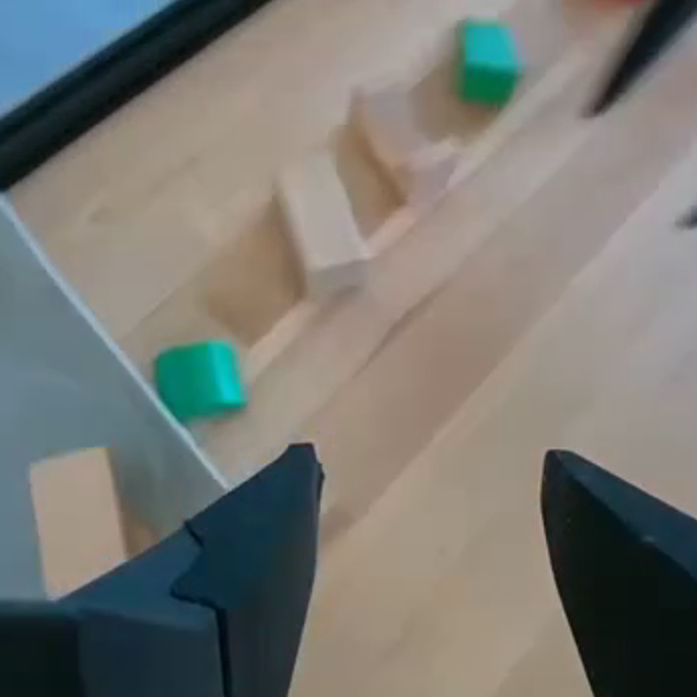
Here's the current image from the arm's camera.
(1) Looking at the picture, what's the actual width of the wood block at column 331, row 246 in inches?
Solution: A gripper closing on the wood block at column 331, row 246 needs an opening of about 1.2 inches.
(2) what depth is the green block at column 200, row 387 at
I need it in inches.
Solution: In camera coordinates, the green block at column 200, row 387 has a depth of 11.5 inches.
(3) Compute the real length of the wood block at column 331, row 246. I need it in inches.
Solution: Along its longest axis, the wood block at column 331, row 246 measures 2.6 inches.
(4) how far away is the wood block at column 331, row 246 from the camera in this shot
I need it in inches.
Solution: Looking through the camera, the wood block at column 331, row 246 is about 12.2 inches away.
